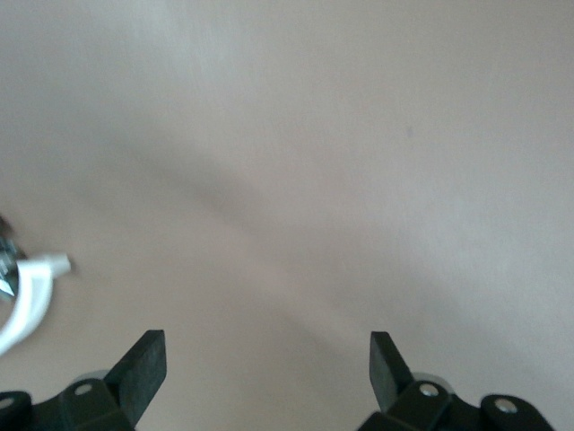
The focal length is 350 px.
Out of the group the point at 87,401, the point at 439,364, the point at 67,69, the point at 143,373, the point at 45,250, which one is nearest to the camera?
the point at 87,401

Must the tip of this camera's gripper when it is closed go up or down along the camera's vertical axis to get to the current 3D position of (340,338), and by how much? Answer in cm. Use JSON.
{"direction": "down", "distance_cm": 4.6}

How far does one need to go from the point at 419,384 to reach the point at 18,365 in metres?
0.367

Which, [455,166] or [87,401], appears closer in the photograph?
[87,401]

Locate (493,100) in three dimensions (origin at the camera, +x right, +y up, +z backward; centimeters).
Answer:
(16.2, 9.4, -27.3)

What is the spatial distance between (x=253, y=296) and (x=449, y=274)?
0.567ft

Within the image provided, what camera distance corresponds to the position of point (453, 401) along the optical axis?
0.101m

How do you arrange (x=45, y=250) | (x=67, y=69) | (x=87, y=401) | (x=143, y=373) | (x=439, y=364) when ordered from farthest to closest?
(x=439, y=364), (x=45, y=250), (x=67, y=69), (x=143, y=373), (x=87, y=401)

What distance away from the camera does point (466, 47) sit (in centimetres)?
26.5

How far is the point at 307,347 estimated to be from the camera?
1.035ft

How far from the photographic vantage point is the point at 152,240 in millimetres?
294

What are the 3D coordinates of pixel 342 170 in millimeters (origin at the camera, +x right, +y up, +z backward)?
(43, 40, -283)

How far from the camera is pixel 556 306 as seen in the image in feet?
1.015

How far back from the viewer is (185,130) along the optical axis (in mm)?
276

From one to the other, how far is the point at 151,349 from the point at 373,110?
0.229 metres

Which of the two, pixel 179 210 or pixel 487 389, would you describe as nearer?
pixel 179 210

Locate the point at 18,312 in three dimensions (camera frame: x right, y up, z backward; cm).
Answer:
(-22.2, -7.6, -28.1)

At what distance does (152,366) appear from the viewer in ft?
0.451

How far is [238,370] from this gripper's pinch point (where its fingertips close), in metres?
0.177

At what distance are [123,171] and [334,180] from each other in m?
0.173

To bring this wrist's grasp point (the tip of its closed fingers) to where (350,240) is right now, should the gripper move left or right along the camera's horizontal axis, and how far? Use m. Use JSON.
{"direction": "right", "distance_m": 0.061}

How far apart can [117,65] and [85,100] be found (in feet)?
0.123

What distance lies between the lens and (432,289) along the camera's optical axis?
30.5 centimetres

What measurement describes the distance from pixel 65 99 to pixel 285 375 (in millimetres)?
299

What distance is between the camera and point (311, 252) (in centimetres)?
29.7

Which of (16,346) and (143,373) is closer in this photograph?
(143,373)

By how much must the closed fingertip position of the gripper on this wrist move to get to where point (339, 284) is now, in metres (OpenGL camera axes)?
(0.054, 0.006, -0.139)
